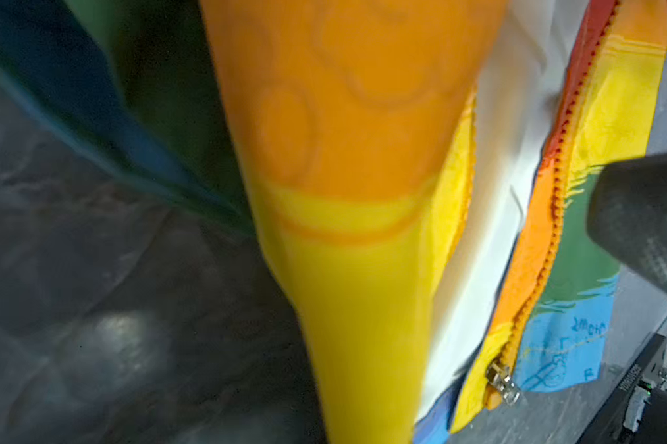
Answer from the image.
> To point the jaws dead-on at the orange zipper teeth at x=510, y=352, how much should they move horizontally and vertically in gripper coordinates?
right 6.6 cm, down 6.0 cm
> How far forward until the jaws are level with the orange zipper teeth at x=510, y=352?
6.9 cm
